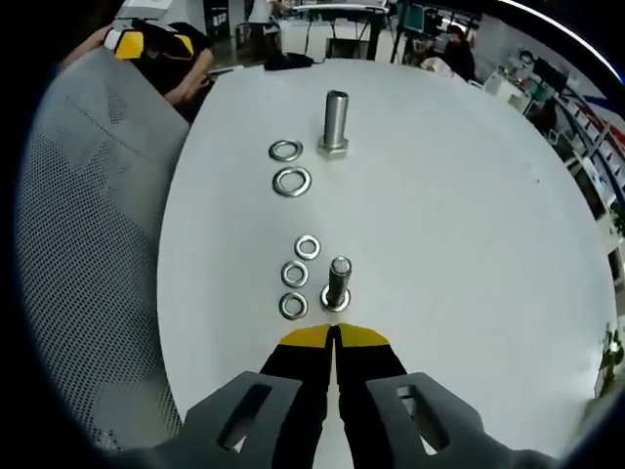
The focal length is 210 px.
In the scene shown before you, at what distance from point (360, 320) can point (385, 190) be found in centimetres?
11.7

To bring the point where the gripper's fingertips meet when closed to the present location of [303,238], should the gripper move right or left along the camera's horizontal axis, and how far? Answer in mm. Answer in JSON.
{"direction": "left", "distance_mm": 27}

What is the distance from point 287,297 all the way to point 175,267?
102 mm

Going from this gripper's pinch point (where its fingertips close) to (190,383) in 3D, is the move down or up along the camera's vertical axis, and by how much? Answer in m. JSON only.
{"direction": "down", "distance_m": 0.055}

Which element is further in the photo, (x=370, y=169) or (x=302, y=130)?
(x=302, y=130)

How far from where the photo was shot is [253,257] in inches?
5.81

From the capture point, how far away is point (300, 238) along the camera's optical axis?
15.5cm

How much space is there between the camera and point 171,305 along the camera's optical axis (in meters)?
0.125

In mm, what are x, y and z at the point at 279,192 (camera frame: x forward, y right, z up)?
(176, -39, 35)

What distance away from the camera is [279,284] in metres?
0.139

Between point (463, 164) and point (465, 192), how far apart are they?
56 millimetres

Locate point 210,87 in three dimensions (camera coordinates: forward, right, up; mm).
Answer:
(639, -504, 644)

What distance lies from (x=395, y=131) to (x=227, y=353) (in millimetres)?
292

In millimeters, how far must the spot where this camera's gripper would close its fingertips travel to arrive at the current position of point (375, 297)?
28

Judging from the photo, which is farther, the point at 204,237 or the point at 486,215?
the point at 486,215

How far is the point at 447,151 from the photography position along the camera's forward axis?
224mm

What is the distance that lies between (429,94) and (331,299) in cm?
45.9

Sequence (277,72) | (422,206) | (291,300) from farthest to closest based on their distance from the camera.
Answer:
(277,72), (422,206), (291,300)

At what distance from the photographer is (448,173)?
203 millimetres

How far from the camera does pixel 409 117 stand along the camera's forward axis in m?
0.258

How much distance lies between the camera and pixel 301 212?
0.167 m

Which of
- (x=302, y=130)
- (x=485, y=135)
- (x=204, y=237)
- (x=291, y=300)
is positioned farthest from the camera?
(x=485, y=135)

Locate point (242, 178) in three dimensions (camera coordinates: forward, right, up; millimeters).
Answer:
(185, -79, 53)

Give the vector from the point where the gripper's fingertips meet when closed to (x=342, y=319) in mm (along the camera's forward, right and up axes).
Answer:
(1, 0, -1)

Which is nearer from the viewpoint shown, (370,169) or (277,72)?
(370,169)

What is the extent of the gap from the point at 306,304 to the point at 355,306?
34mm

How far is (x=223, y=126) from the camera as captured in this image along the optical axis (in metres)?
0.233
